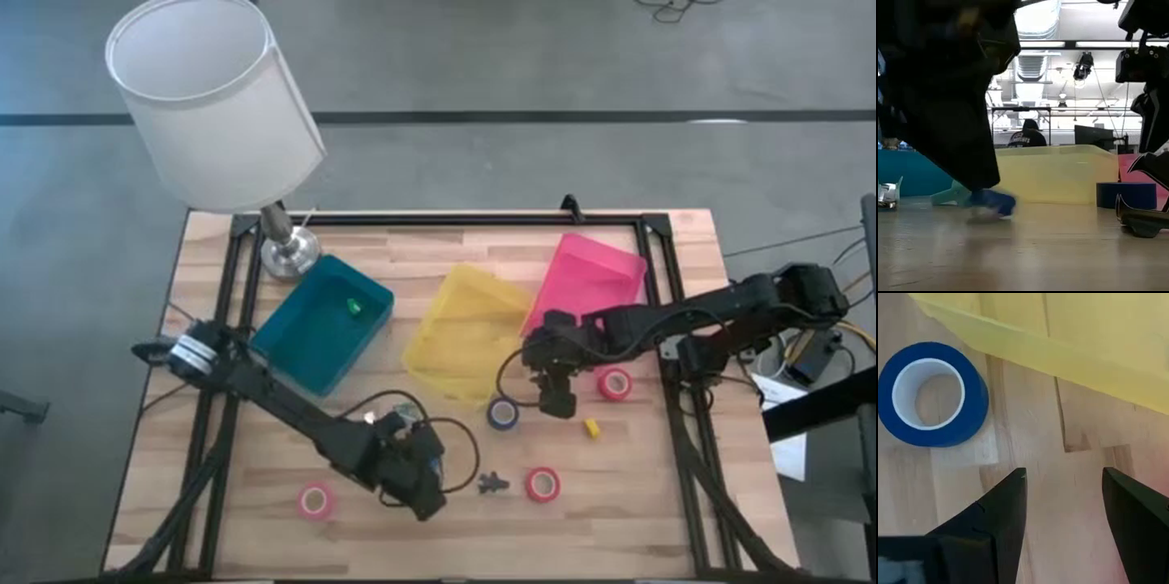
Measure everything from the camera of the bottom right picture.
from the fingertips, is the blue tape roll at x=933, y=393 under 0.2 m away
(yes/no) yes
